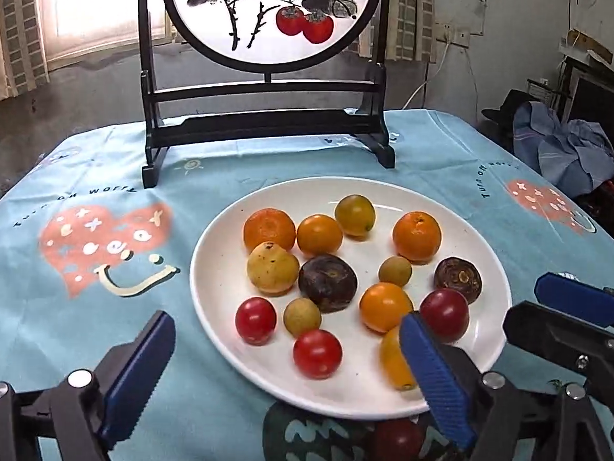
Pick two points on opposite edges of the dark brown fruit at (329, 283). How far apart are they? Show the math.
Physical size ≈ 4.4 cm
Endpoints: (306, 262), (350, 302)
Apparent size = √((350 - 306)² + (302 - 262)²) = 59 px
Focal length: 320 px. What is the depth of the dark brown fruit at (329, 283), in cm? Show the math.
Distance from the camera = focal length × physical size / apparent size = 320 × 4.4 / 59 = 23.9 cm
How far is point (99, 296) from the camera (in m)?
0.233
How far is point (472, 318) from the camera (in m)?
0.218
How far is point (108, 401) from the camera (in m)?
0.063
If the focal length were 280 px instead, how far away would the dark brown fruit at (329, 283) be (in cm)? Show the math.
Distance from the camera = focal length × physical size / apparent size = 280 × 4.4 / 59 = 20.9 cm
